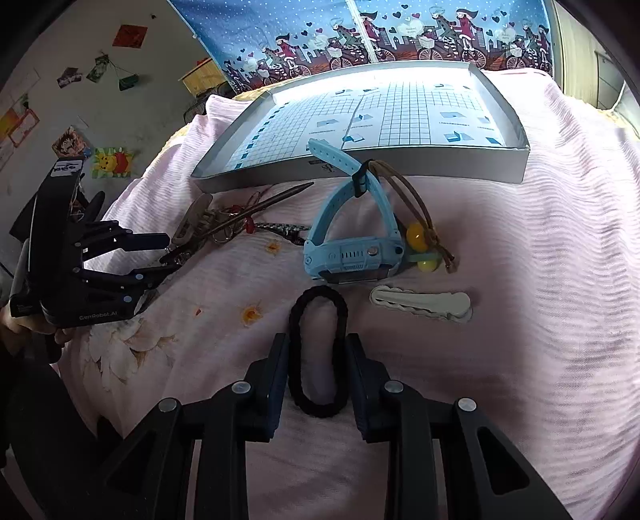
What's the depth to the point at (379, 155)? 15.8 cm.
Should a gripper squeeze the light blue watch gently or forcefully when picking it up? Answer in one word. Gently
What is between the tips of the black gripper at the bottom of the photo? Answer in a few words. A black hair tie
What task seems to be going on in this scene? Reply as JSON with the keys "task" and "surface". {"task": "picking up small personal accessories with grippers", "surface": "pink cloth"}
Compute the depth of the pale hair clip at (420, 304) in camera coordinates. 11.5 cm.
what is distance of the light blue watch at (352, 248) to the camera 12.1 cm.
